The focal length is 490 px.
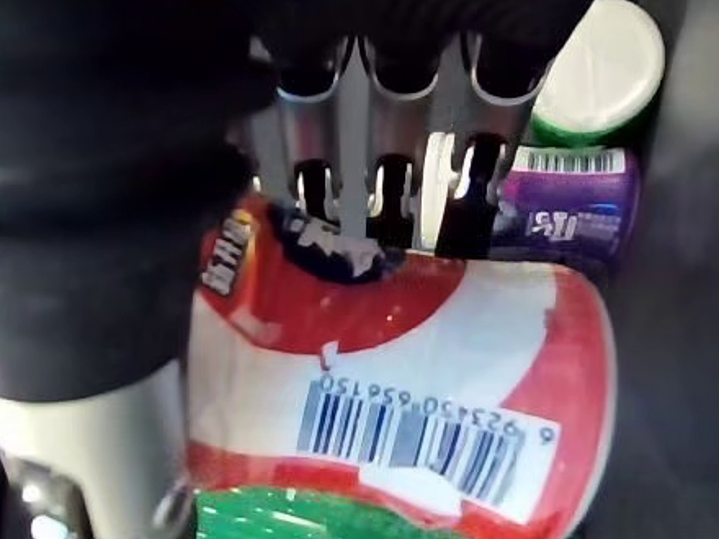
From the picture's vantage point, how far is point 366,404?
9.4 centimetres

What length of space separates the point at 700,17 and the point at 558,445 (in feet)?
0.419

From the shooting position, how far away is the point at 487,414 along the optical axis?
9.4cm

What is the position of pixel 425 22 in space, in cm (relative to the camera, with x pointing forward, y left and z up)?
(7.4, -0.9, 3.6)

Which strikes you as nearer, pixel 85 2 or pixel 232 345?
pixel 85 2

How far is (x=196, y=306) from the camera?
9.2 centimetres

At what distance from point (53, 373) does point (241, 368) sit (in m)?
0.037

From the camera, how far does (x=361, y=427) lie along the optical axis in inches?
3.72

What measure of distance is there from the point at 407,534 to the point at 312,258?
0.128 m

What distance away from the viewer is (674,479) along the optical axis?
0.418ft

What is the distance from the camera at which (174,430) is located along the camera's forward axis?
0.077 metres

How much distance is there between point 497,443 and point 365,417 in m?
0.024

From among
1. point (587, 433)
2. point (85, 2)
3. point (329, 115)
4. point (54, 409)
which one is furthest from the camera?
point (329, 115)

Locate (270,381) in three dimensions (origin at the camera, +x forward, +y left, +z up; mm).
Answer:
(94, 17, -22)

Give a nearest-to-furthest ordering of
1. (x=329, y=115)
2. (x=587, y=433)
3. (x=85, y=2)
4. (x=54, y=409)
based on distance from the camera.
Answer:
(x=85, y=2), (x=54, y=409), (x=587, y=433), (x=329, y=115)

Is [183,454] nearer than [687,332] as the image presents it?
Yes

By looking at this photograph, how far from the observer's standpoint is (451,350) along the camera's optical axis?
9.6 cm

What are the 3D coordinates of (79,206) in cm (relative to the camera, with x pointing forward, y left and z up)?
(4.8, 2.9, 0.7)

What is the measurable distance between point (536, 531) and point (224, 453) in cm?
6.0

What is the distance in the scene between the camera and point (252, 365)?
93 millimetres

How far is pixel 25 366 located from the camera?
0.059 m

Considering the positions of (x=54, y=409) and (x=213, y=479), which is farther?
(x=213, y=479)

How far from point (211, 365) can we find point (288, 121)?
2.64 inches
